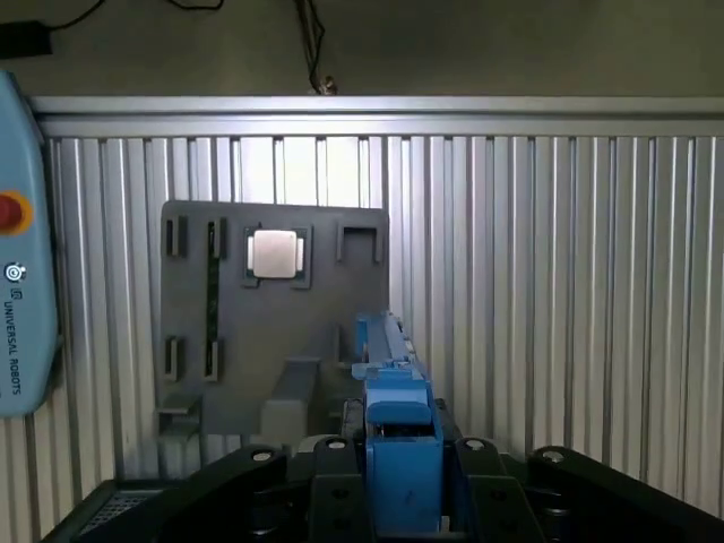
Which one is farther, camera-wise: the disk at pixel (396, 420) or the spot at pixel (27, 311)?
spot at pixel (27, 311)
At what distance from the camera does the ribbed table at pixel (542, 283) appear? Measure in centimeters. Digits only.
42.7
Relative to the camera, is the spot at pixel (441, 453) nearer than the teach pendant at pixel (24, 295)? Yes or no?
yes
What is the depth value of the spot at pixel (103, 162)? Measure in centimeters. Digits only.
40.5
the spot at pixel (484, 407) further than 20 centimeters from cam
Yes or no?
yes
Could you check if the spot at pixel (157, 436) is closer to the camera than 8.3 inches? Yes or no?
no
